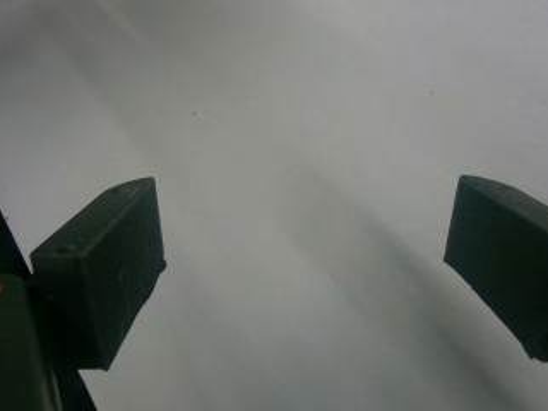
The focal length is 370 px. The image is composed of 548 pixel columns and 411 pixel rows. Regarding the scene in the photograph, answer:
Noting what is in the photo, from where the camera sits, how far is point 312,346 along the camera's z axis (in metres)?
0.13

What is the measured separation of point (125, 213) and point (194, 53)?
15.3cm

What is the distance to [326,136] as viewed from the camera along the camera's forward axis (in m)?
0.16

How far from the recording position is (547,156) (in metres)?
0.13

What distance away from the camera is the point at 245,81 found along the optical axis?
18.9 cm

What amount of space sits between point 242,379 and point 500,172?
0.12 meters

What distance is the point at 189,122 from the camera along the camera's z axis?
0.19 metres

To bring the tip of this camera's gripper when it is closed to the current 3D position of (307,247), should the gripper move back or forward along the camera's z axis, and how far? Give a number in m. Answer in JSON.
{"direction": "forward", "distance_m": 0.034}

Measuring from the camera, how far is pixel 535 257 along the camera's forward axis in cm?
6.8

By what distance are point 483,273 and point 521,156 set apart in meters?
0.07

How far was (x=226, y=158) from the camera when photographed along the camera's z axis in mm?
174

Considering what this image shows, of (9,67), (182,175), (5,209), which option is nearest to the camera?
(182,175)

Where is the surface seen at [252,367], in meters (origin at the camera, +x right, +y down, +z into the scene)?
(-0.008, 0.059, 0.135)

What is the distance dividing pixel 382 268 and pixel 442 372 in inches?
1.49

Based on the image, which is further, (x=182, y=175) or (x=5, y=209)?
(x=5, y=209)

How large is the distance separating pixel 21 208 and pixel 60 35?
5.14 inches

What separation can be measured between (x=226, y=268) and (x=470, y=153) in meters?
0.10

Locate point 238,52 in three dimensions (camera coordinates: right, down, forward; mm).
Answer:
(-19, -82, 198)

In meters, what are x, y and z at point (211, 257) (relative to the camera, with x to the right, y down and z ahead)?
(-0.026, 0.022, 0.157)

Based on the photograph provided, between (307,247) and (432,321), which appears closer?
(432,321)

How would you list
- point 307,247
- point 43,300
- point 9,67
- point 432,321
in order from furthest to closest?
1. point 9,67
2. point 307,247
3. point 432,321
4. point 43,300

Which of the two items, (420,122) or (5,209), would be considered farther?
(5,209)

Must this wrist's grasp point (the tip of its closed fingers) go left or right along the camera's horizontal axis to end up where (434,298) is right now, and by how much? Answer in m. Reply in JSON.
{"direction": "right", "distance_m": 0.044}

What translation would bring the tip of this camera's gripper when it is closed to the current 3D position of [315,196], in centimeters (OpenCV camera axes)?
(0.7, -1.0, 4.1)

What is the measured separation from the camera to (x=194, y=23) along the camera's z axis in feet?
0.71

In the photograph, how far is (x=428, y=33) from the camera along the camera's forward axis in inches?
6.56

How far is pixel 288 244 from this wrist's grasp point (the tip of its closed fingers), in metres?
0.04
